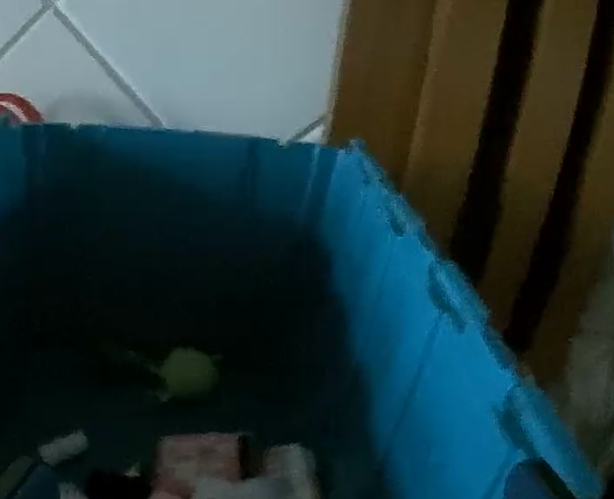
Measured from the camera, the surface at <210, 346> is six hundred fifty-two millimetres away.
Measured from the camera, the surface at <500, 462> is two hundred millimetres away.
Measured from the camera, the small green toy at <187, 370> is five hundred seventy-two millimetres away.
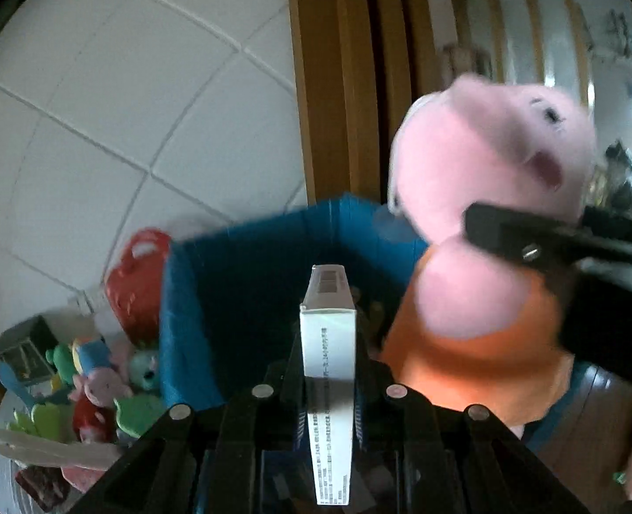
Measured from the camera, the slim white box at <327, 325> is eighty-six millimetres away.
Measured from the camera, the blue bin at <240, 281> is five hundred forty-five millimetres away.
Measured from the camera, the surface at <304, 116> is six hundred twenty-seven millimetres away.
